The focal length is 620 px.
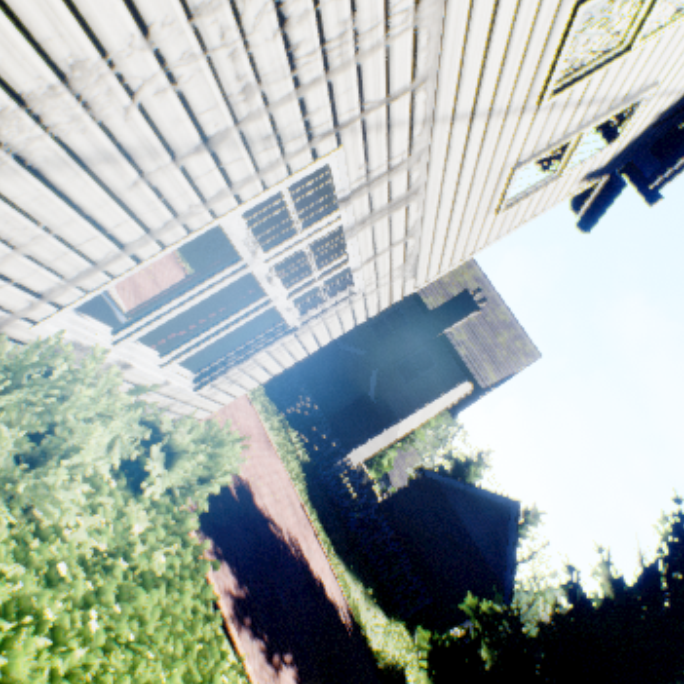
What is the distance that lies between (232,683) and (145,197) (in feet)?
18.5

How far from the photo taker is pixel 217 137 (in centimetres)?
296

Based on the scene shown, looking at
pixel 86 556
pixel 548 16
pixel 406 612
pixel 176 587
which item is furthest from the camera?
pixel 406 612

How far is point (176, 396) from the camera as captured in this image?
6.14m

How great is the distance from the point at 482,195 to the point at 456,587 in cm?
2076

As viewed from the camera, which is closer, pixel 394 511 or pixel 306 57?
pixel 306 57

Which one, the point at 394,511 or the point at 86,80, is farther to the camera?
the point at 394,511

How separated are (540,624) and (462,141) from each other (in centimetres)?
1788

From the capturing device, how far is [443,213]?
5675mm

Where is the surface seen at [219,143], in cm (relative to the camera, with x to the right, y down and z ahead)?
(-59, -96, 301)

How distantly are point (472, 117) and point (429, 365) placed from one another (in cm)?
2179

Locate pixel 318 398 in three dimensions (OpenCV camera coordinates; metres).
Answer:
(-0.89, 2.25, 24.79)

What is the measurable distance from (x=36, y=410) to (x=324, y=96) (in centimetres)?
215

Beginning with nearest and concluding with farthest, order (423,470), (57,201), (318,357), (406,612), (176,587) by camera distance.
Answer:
(57,201) → (176,587) → (406,612) → (423,470) → (318,357)

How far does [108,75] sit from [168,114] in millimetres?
368

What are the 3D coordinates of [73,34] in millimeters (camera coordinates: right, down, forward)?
(-889, -1022, 2086)

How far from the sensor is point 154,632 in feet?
14.7

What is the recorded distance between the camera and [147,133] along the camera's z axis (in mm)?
2687

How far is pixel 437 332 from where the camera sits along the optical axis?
24967mm

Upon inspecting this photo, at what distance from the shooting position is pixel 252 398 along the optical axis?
1879cm

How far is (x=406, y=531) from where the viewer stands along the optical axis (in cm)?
2402

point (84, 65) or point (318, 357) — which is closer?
point (84, 65)

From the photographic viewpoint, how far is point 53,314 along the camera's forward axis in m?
3.55
